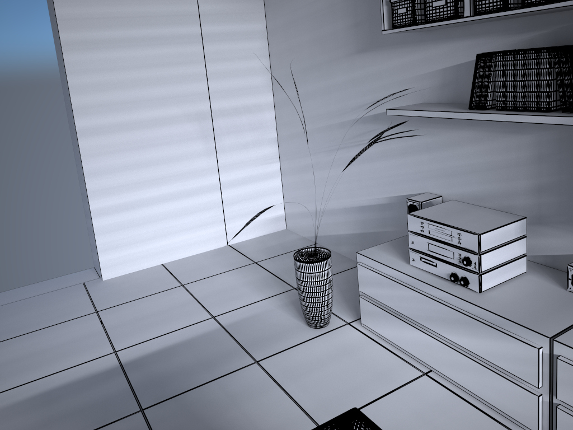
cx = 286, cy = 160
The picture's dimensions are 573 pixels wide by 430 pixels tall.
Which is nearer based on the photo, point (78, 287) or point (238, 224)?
point (78, 287)

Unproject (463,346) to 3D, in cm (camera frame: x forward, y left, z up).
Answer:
(214, -77, -81)

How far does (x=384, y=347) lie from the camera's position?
2.61 metres

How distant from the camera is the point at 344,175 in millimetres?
3677

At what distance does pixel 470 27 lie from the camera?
2.50 metres

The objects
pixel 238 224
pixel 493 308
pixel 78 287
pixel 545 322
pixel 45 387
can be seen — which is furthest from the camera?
pixel 238 224

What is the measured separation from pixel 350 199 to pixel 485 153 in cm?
128

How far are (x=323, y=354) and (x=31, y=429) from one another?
142 cm

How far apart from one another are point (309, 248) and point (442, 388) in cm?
102

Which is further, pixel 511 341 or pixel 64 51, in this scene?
pixel 64 51

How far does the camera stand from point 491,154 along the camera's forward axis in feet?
8.29

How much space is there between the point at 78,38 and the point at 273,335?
247 centimetres

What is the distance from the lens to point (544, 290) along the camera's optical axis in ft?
7.02

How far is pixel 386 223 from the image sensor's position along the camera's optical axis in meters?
3.36

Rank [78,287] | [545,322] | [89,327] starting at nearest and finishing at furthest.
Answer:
[545,322] → [89,327] → [78,287]

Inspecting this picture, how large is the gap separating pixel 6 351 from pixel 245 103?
2.49 m

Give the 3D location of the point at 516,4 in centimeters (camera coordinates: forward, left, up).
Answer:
(203, -95, 64)

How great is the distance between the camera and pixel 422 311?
233cm

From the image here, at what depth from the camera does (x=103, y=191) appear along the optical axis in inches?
148

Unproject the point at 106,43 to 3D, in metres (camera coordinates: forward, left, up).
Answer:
(3.65, 1.34, 0.86)

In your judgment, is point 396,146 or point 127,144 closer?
point 396,146

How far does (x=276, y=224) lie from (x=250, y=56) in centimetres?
154

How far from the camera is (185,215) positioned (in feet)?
13.5
